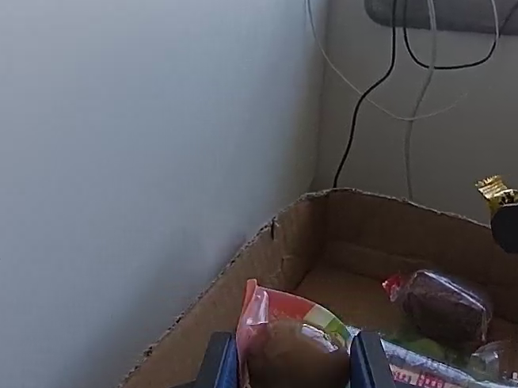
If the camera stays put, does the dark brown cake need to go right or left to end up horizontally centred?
left

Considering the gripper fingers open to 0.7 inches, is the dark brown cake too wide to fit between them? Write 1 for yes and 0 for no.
1

